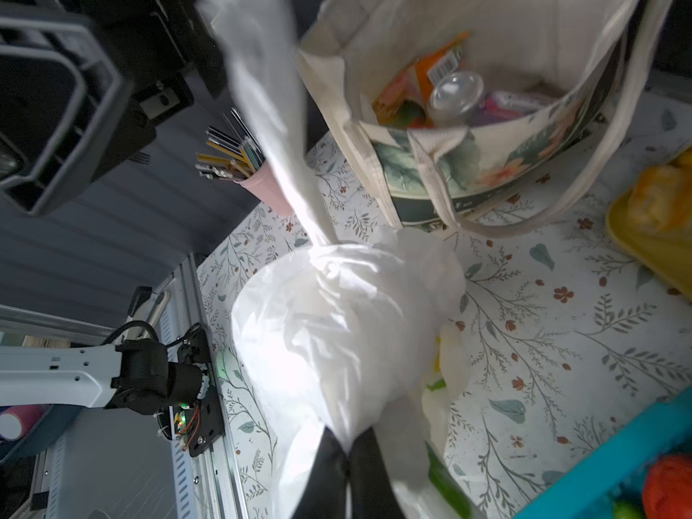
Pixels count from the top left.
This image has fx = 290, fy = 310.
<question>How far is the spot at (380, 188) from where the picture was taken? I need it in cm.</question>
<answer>28.6 cm</answer>
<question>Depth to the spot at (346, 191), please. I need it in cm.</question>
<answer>52.5 cm</answer>
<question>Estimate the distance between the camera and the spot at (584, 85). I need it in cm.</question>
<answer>15.9 cm</answer>
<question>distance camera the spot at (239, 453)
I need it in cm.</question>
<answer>43.6 cm</answer>
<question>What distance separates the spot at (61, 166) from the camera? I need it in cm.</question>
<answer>10.2 cm</answer>
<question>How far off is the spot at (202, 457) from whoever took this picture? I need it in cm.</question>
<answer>46.7 cm</answer>
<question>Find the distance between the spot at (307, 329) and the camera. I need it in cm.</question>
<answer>9.0 cm</answer>
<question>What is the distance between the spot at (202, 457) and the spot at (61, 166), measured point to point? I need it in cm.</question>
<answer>50.3 cm</answer>
